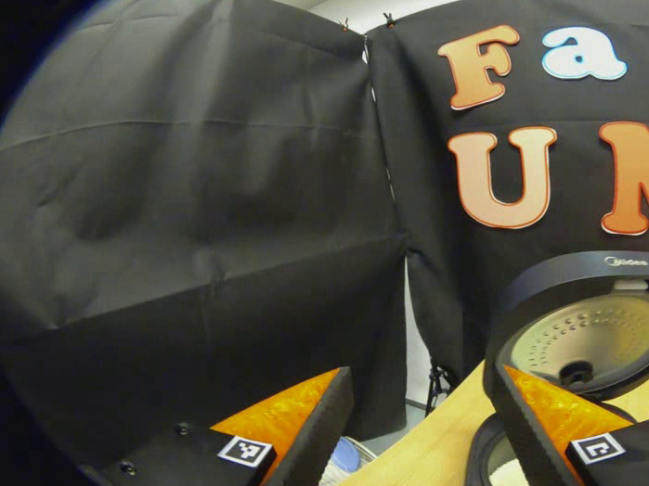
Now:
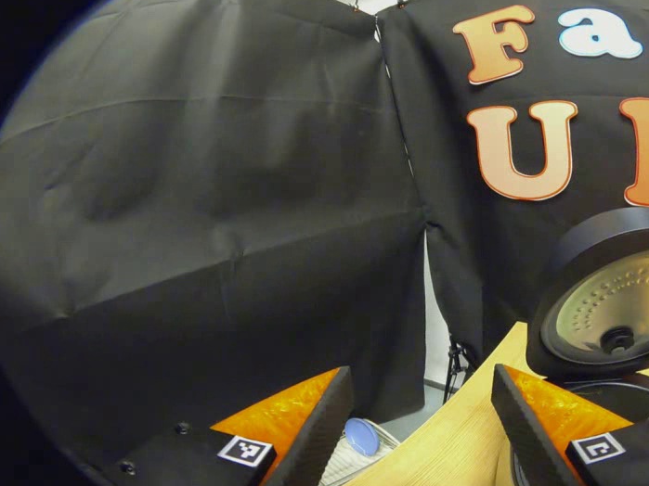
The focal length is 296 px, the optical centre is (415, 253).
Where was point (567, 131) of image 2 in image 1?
[546, 158]
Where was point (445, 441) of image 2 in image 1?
[414, 463]
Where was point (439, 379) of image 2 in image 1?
[420, 399]
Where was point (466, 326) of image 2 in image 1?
[446, 349]
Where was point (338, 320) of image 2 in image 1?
[317, 342]
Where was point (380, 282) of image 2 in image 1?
[359, 306]
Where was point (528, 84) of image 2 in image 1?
[509, 109]
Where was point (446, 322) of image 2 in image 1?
[426, 345]
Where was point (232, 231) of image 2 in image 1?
[214, 255]
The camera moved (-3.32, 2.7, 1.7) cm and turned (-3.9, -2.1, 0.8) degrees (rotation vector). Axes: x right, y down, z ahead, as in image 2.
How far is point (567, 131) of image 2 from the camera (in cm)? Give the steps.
Match in image 1: (546, 158)
Lens distortion: too large to triangulate
Depth by eye ≈ 66.5 cm
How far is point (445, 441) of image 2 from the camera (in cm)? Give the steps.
Match in image 1: (414, 463)
Lens distortion: too large to triangulate
Depth by eye ≈ 43.3 cm
